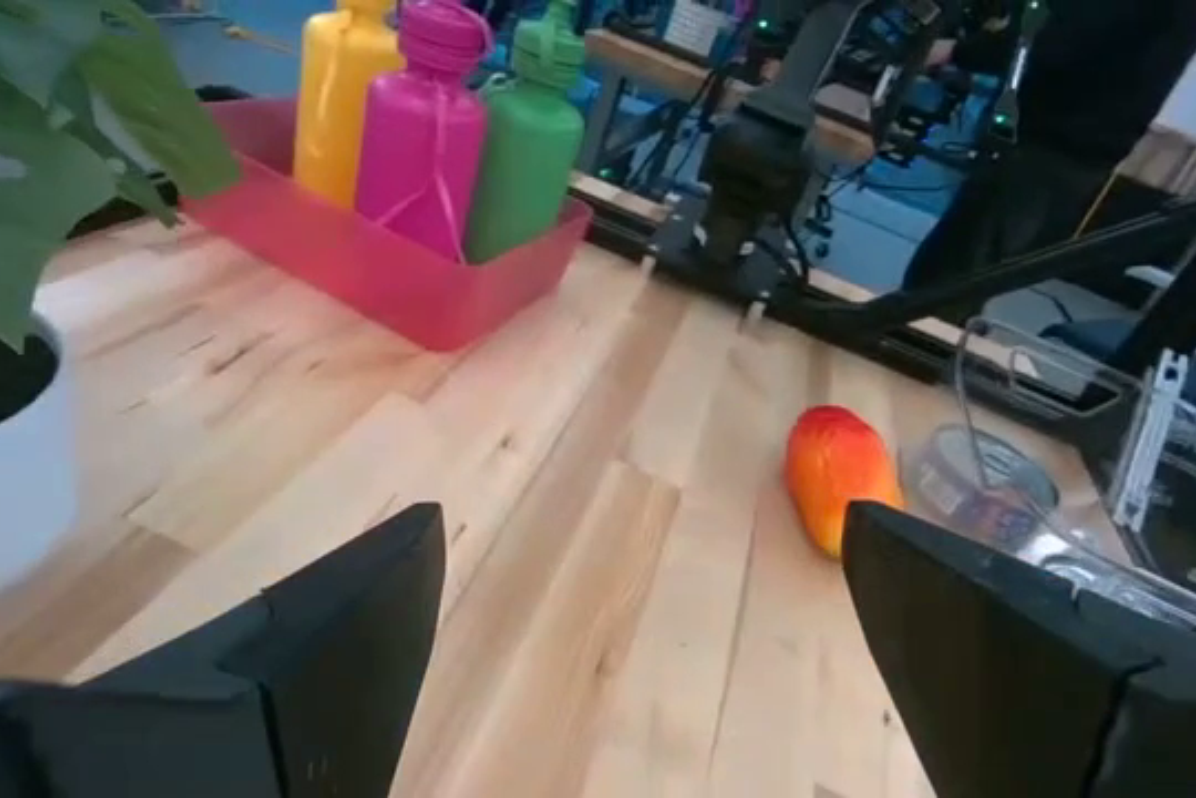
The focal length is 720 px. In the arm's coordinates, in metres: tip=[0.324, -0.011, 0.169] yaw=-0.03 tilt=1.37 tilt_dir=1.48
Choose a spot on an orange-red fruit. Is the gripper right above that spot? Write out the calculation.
Orange-red fruit: at (838, 457)
Where the gripper would land: below the image
Gap right in the image ~ 0.176 m
Gap up in the image ~ 0.247 m
Image right, in the arm's axes = (cos(yaw), sin(yaw)) = (cos(-0.03), sin(-0.03)) = (1.000, -0.030)
Image up, in the arm's axes = (-sin(yaw), cos(yaw)) = (0.030, 1.000)
Move = gap right * image right + gap up * image up = 0.176 * (1.000, -0.030) + 0.247 * (0.030, 1.000) = (0.183, 0.242) m
New position = tip + move = (0.324, -0.011) + (0.183, 0.242) = (0.507, 0.231) m
Distance to move = sqrt(0.183**2 + 0.242**2) = 0.303 m
Lined up (within 0.02 m)? 0.303 >= 0.02, so no
